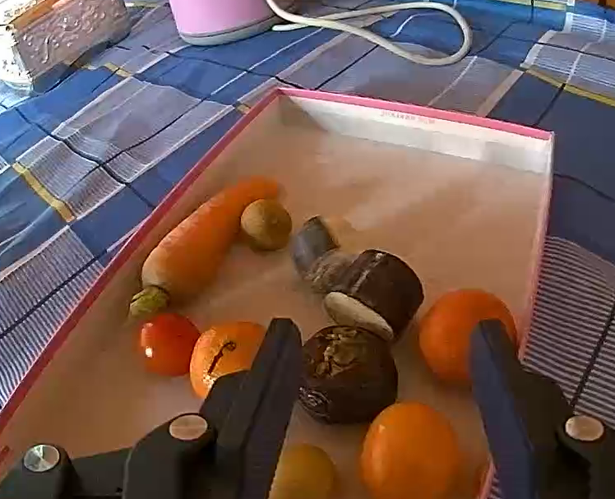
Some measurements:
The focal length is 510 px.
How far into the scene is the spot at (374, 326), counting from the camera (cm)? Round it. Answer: 20cm.
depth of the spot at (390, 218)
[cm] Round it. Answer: 27cm.
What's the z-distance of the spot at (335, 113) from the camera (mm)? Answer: 324mm.
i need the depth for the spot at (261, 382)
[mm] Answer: 96mm.
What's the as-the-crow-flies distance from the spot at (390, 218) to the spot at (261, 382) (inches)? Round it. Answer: 7in.
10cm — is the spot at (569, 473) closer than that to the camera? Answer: Yes.
